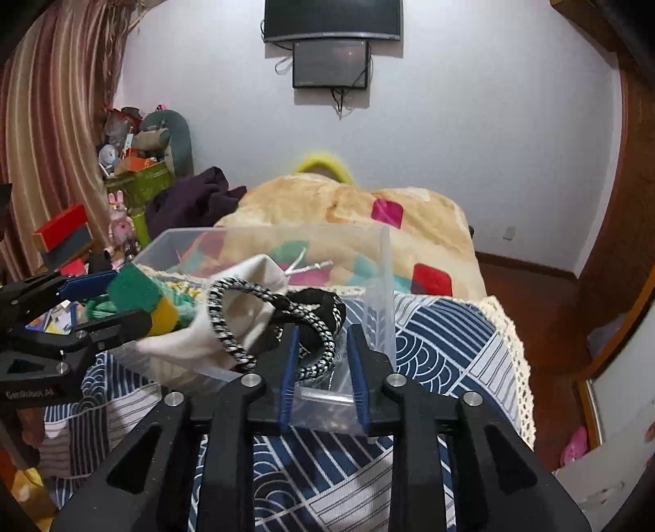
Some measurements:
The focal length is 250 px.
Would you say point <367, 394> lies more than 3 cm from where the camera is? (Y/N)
Y
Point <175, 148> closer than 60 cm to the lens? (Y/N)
N
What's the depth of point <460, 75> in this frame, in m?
0.888 m
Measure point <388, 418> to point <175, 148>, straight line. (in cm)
179.0 cm
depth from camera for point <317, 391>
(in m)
0.109 m
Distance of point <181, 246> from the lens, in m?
0.275 m
